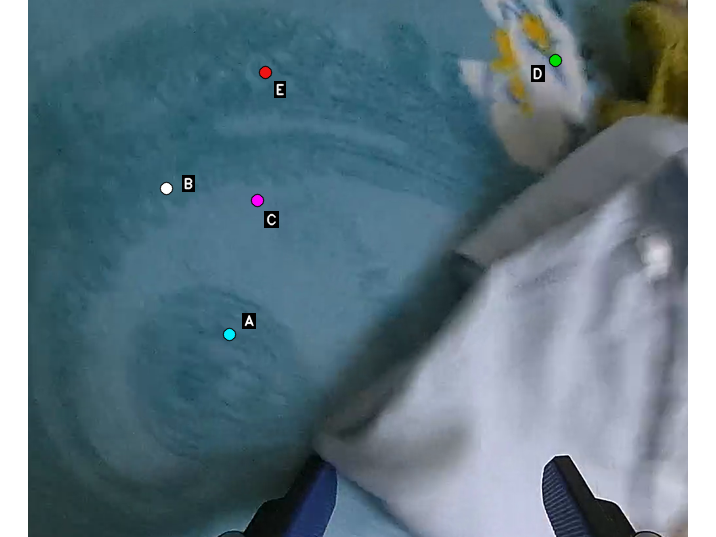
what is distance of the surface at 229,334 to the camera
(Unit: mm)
97 mm.

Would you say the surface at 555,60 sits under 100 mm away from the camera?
No.

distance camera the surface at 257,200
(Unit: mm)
100 mm.

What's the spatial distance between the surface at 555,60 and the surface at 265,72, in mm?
141 mm.

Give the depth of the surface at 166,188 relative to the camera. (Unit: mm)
88 mm.

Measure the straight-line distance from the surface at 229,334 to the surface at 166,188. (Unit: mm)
39 mm.

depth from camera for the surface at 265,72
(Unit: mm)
98 mm.

